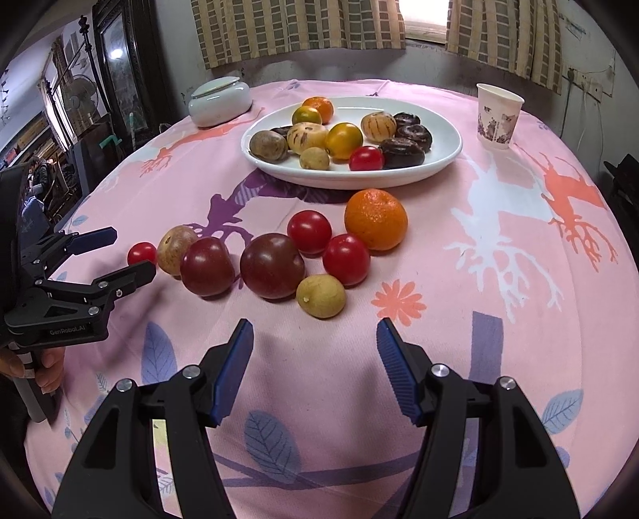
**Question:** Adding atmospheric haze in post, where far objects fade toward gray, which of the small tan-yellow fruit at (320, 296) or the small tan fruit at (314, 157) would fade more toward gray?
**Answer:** the small tan fruit

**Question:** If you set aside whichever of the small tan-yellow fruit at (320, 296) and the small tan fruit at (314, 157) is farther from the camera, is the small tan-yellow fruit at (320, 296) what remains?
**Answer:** yes

